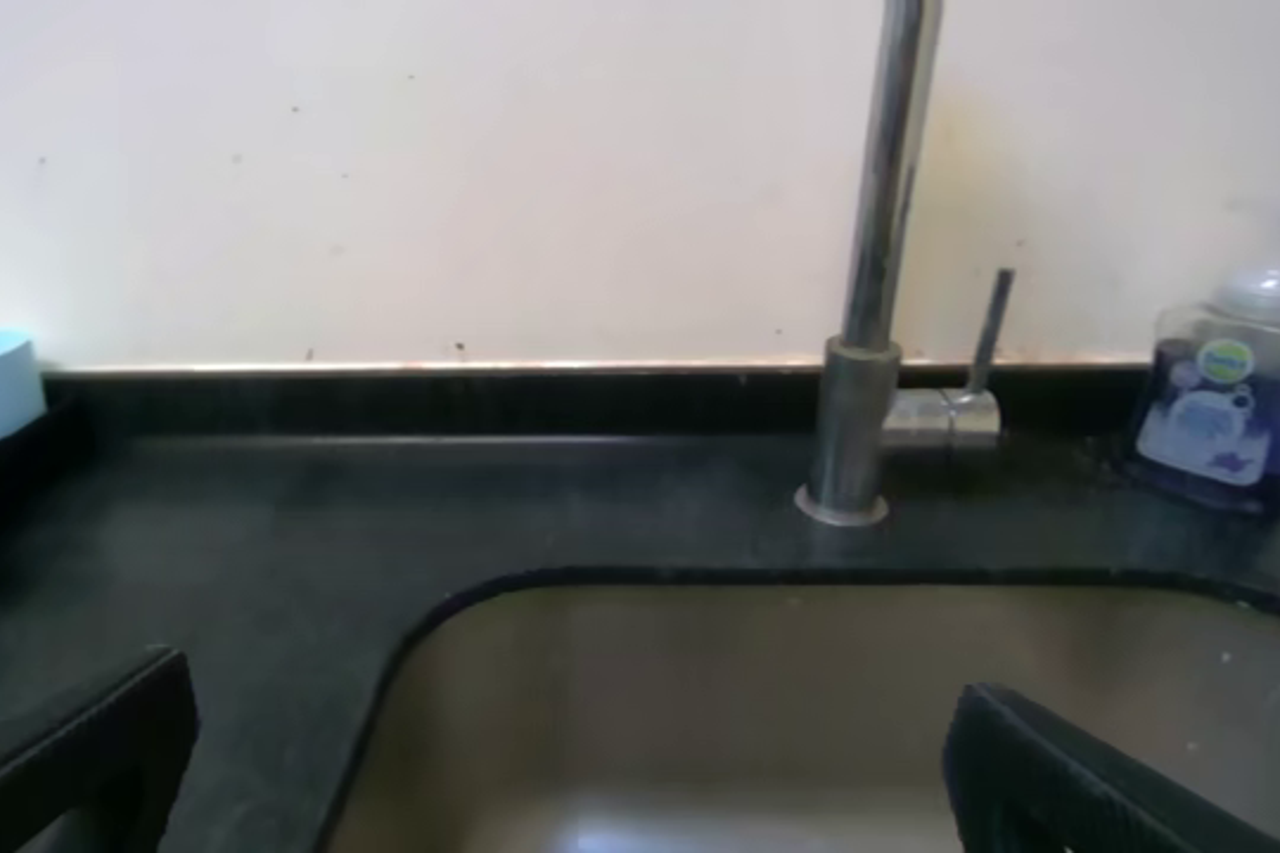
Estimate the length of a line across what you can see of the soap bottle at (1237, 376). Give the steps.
Actual span ≈ 13.2 cm
Edge pixels: (1206, 506), (1264, 271)
Span in pixels = √((1264 − 1206)² + (506 − 271)²) = 242 px
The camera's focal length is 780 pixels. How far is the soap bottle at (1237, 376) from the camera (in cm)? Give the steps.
Distance from the camera = focal length × actual span / span in pixels = 780 × 13.2 / 242 = 42.5 cm
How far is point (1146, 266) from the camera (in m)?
0.48
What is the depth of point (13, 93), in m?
0.48
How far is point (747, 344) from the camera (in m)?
0.51
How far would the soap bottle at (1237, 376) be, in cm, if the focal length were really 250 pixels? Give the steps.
Distance from the camera = focal length × actual span / span in pixels = 250 × 13.2 / 242 = 13.6 cm
